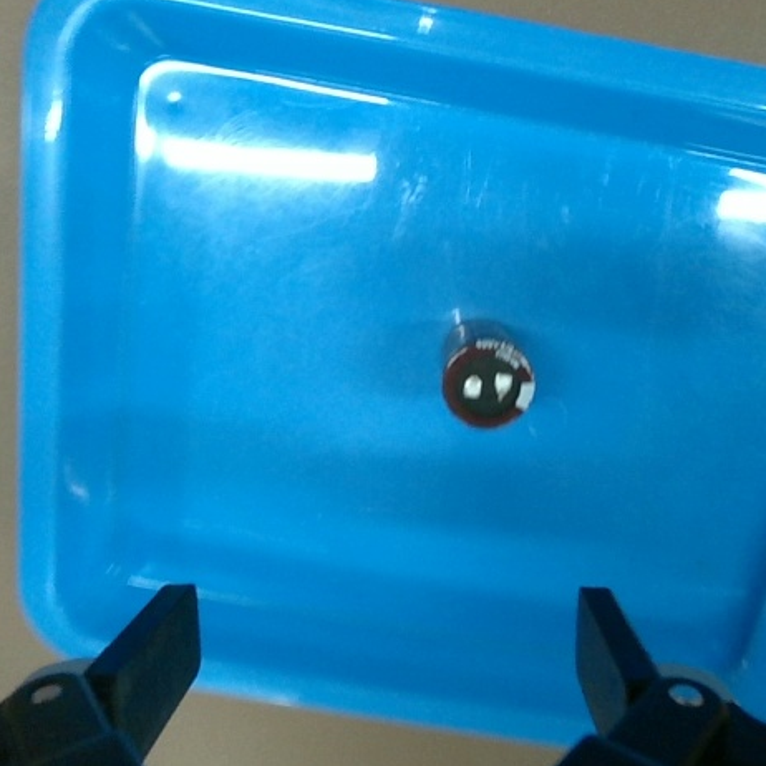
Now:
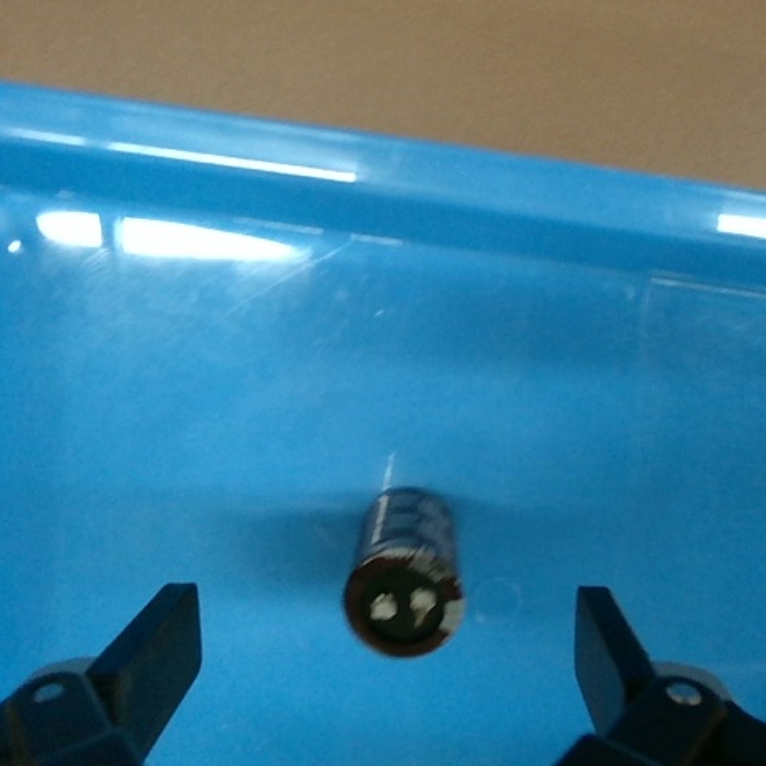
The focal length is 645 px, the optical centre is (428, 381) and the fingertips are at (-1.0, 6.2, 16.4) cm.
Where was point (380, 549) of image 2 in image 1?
[472, 343]
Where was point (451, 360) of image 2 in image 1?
[520, 215]
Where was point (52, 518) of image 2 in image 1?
[191, 337]
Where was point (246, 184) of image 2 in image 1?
[358, 54]
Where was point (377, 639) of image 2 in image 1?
[466, 414]
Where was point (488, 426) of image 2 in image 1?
[546, 272]
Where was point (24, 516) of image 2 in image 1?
[168, 335]
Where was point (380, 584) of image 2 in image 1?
[471, 369]
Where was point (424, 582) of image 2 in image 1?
[506, 368]
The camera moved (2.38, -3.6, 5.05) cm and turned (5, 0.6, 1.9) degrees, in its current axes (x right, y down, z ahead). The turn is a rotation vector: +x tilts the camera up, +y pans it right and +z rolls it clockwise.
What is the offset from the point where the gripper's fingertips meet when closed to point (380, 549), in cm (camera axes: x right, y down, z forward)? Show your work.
In image 1: (472, 343)
Lens distortion: small
Without the rotation = (472, 343) rotated by (-5, -0.6, -1.9) degrees = (465, 398)
Shift in y = 398 − 549 = -151 px
Pixels from centre = 398 − 381 = 17 px
Depth = (focal length × move down − pixels from centre × move ahead) ÷ shift = (645 × (-3.6) − 17 × 5.05) ÷ (-151) = (-2322 − 85.85) ÷ (-151) = -2407.85 ÷ (-151) = 15.9 cm
Right of the camera = (x − centre x) × depth ÷ focal length = (380 − 428) × 15.9 ÷ 645 = -1.2 cm
Down from the camera = (y − centre y) × depth ÷ focal length = (549 − 381) × 15.9 ÷ 645 = 4.1 cm
Offset = (right, down, depth) − fingertips = (-1.2, 4.1, 15.9) − (-1.0, 6.2, 16.4) = (-0.2, -2.1, -0.5) cm
Would the fingertips close on that exact spot? no
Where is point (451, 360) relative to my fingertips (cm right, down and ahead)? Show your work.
In image 1: (520, 215)
Lens distortion: small
Without the rotation = (520, 215) rotated by (-5, -0.6, -1.9) degrees = (507, 271)
Shift in y = 271 − 360 = -89 px
Pixels from centre = 271 − 381 = -110 px
Depth = (focal length × move down − pixels from centre × move ahead) ÷ shift = (645 × (-3.6) − (-110) × 5.05) ÷ (-89) = (-2322 − (-555.5)) ÷ (-89) = -1766.5 ÷ (-89) = 19.8 cm
Right of the camera = (x − centre x) × depth ÷ focal length = (451 − 428) × 19.8 ÷ 645 = 0.7 cm
Down from the camera = (y − centre y) × depth ÷ focal length = (360 − 381) × 19.8 ÷ 645 = -0.6 cm
Offset = (right, down, depth) − fingertips = (0.7, -0.6, 19.8) − (-1.0, 6.2, 16.4) = (1.7, -6.8, 3.4) cm
Would the fingertips close on that exact spot? no
